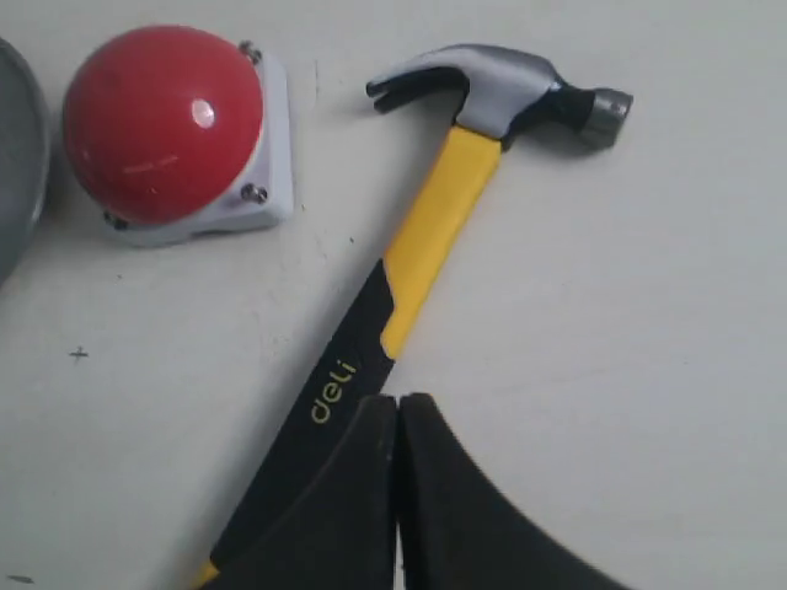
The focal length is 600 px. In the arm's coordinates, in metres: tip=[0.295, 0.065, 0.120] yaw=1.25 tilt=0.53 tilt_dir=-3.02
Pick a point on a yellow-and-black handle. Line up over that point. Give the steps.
Yellow-and-black handle: at (353, 368)
Where the gripper would land: (467, 391)
Gap right in the picture ≈ -0.043 m
Gap up in the picture ≈ 0.009 m
Picture right, in the arm's axes = (cos(yaw), sin(yaw)) = (cos(1.25), sin(1.25)) = (0.315, 0.949)
Picture up, in the arm's axes = (-sin(yaw), cos(yaw)) = (-0.949, 0.315)
Move = gap right * picture right + gap up * picture up = -0.043 * (0.315, 0.949) + 0.009 * (-0.949, 0.315) = (-0.022, -0.038) m
Goal = tip + move = (0.295, 0.065) + (-0.022, -0.038) = (0.273, 0.027) m
Distance to move = sqrt((-0.022)^2 + (-0.038)^2) = 0.044 m
Lined up to begin with (within 0.02 m)? 0.044 >= 0.02, so no
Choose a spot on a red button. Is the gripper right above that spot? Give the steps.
Red button: at (162, 111)
Where the gripper would land: (467, 391)
Gap right in the picture ≈ -0.114 m
Gap up in the picture ≈ 0.108 m
Picture right, in the arm's axes = (cos(yaw), sin(yaw)) = (cos(1.25), sin(1.25)) = (0.315, 0.949)
Picture up, in the arm's axes = (-sin(yaw), cos(yaw)) = (-0.949, 0.315)
Move = gap right * picture right + gap up * picture up = -0.114 * (0.315, 0.949) + 0.108 * (-0.949, 0.315) = (-0.138, -0.074) m
Goal = tip + move = (0.295, 0.065) + (-0.138, -0.074) = (0.157, -0.009) m
Distance to move = sqrt((-0.138)^2 + (-0.074)^2) = 0.157 m
Lined up (within 0.02 m)? 0.157 >= 0.02, so no
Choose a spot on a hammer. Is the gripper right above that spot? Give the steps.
Hammer: at (514, 91)
Where the gripper would land: (467, 391)
Gap right in the picture ≈ 0.020 m
Gap up in the picture ≈ 0.125 m
Picture right, in the arm's axes = (cos(yaw), sin(yaw)) = (cos(1.25), sin(1.25)) = (0.315, 0.949)
Picture up, in the arm's axes = (-sin(yaw), cos(yaw)) = (-0.949, 0.315)
Move = gap right * picture right + gap up * picture up = 0.020 * (0.315, 0.949) + 0.125 * (-0.949, 0.315) = (-0.112, 0.058) m
Goal = tip + move = (0.295, 0.065) + (-0.112, 0.058) = (0.183, 0.123) m
Distance to move = sqrt((-0.112)^2 + 0.058^2) = 0.126 m
Lined up (within 0.02 m)? 0.126 >= 0.02, so no
